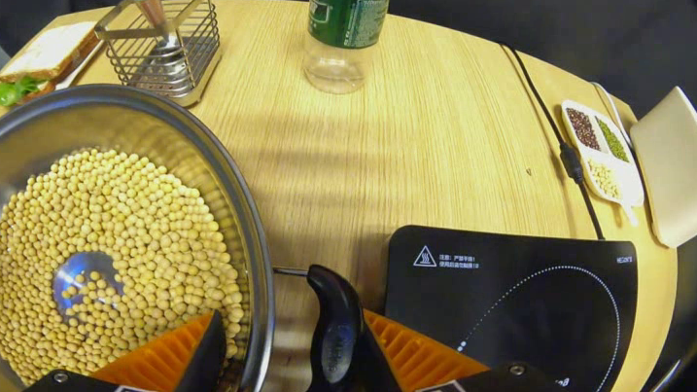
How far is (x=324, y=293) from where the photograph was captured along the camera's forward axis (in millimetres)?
134

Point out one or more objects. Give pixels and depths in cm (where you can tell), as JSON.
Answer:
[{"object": "induction cooktop", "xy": [514, 312], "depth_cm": 16.9}, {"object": "wire basket", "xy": [164, 45]}, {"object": "white box", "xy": [679, 166]}]

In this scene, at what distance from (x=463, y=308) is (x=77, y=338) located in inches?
9.41

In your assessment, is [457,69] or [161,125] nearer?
[161,125]

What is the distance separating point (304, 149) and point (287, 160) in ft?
0.062

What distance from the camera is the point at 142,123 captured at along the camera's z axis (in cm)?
15.0

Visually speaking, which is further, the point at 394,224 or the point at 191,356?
the point at 394,224

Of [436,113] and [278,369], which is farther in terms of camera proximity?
[436,113]

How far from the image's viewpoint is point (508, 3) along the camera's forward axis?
392mm

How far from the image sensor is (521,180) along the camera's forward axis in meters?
0.283

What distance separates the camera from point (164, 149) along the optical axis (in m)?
0.163

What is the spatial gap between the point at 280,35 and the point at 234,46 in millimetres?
60

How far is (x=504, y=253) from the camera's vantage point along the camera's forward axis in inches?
7.37

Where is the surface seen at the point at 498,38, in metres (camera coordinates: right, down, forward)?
(0.311, -0.330, 0.483)

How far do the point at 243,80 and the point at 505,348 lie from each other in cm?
34.8

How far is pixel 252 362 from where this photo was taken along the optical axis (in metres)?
0.105

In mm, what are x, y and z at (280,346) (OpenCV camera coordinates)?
(-38, 111, 176)

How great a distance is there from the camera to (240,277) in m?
0.152
